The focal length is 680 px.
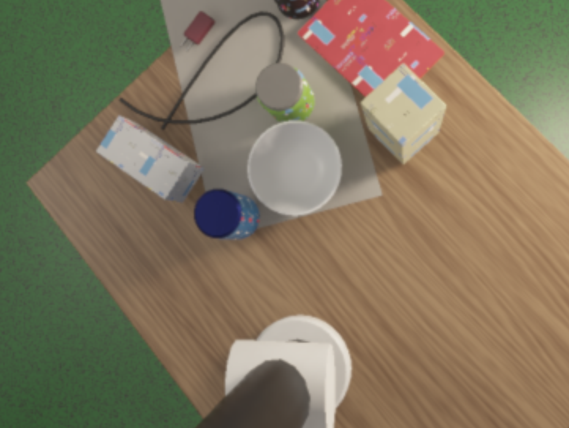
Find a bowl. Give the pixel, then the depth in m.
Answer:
(293,168), 0.999 m

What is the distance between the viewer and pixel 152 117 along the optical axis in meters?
1.038

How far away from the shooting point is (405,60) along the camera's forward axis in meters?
0.970

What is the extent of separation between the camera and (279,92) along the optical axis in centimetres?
89.7

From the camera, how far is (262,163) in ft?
3.254

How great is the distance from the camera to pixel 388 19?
3.203 feet

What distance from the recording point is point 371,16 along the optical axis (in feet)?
3.218

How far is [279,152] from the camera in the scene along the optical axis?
100.1cm

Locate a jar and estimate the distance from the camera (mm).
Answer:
(284,92), 896 mm

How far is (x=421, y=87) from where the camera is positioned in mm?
784

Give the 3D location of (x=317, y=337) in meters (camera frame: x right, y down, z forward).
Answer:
(0.044, 0.164, 0.954)

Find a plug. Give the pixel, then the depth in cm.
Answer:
(197, 29), 101.9 cm
